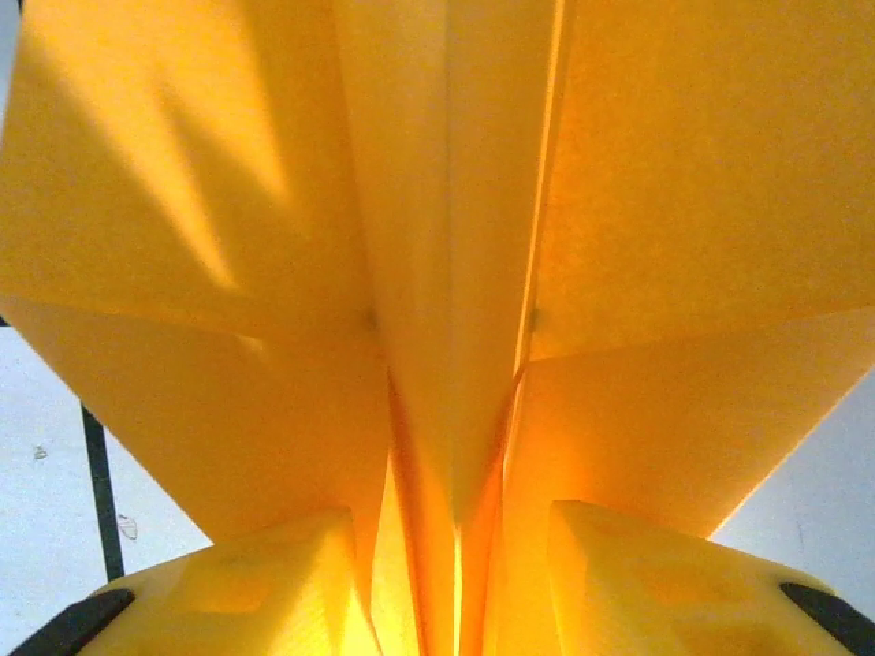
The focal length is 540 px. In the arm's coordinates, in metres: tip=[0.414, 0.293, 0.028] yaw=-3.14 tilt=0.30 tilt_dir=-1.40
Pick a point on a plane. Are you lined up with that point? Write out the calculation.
Plane: pixel (451, 272)
Where the gripper would land: (449, 533)
Offset right in the picture: about 0.001 m
Offset up in the picture: about 0.045 m
Picture right, in the arm's axes = (cos(yaw), sin(yaw)) = (cos(-3.14), sin(-3.14)) = (-1.000, -0.002)
Picture up, in the arm's axes = (-sin(yaw), cos(yaw)) = (0.002, -1.000)
Move = offset right * picture right + offset up * picture up = 0.001 * (-1.000, -0.002) + 0.045 * (0.002, -1.000) = (-0.001, -0.045) m
New position = tip + move = (0.414, 0.293) + (-0.001, -0.045) = (0.413, 0.248) m
Length of the move = sqrt((-0.001)^2 + (-0.045)^2) = 0.045 m
Lined up (within 0.02 m)? 0.045 >= 0.02, so no
